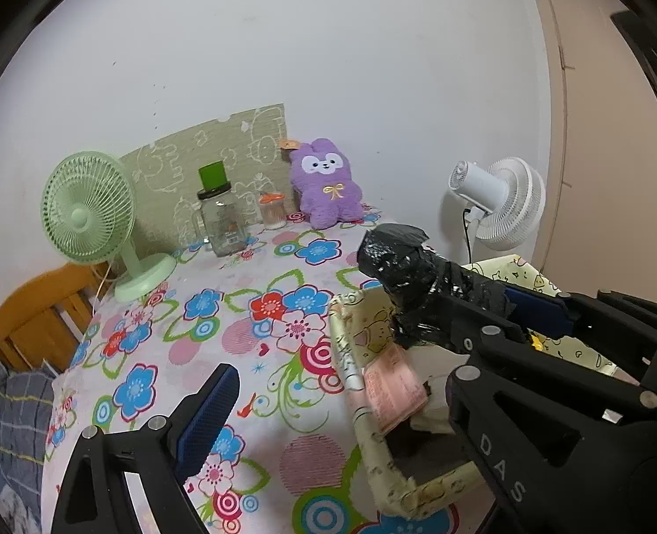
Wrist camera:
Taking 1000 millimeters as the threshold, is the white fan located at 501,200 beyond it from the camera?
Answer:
Nope.
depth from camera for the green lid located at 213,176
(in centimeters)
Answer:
47 centimeters.
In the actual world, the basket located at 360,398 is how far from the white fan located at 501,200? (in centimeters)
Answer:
72 centimeters.
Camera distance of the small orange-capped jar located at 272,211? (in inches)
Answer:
23 inches.
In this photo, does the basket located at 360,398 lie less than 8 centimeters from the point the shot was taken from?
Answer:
Nope.
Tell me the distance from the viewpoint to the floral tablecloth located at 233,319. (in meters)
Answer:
0.36 meters.
